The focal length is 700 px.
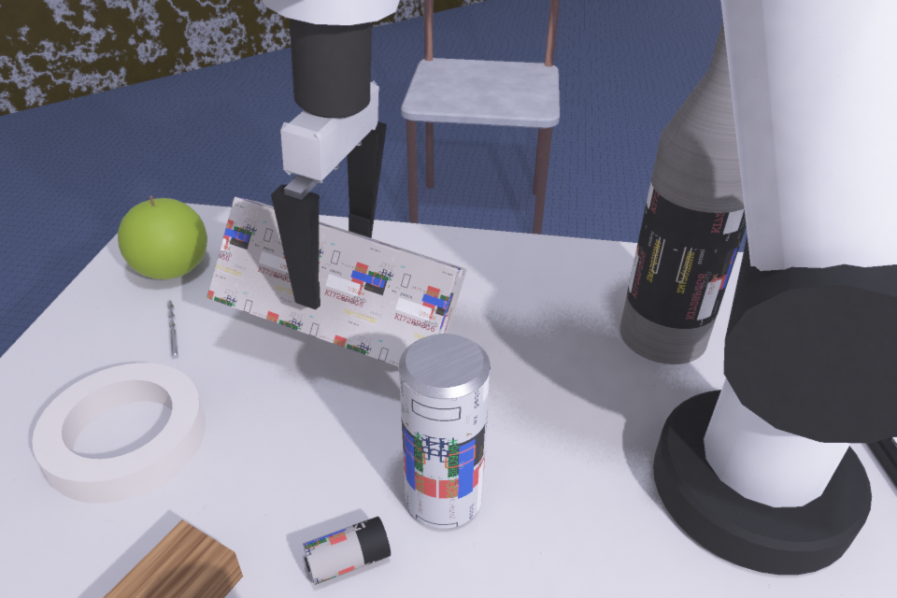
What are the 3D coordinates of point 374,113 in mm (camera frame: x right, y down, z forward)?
(-51, -128, 482)

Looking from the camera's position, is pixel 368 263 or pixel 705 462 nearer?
pixel 705 462

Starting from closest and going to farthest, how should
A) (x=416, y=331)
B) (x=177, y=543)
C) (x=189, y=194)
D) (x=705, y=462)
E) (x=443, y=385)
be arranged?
(x=443, y=385) → (x=177, y=543) → (x=705, y=462) → (x=416, y=331) → (x=189, y=194)

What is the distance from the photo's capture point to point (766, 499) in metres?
0.441

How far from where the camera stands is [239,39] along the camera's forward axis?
11.265 ft

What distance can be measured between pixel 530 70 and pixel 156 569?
1.993 meters

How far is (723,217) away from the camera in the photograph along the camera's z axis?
0.501m

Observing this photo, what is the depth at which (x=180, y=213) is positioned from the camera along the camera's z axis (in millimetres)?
648

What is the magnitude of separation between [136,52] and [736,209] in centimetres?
329.0

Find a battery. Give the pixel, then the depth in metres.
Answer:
(347,549), 0.429 metres

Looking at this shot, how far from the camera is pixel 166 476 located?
1.622 ft

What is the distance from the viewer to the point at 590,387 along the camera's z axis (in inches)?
22.48

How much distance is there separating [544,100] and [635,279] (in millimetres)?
1514

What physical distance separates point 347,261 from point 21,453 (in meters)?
0.278

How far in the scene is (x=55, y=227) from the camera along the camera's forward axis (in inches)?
90.15

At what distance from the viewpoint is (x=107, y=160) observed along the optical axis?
8.700 ft

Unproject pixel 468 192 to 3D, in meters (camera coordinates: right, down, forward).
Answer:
(0.071, -0.376, 2.481)

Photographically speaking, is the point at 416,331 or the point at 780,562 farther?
the point at 416,331
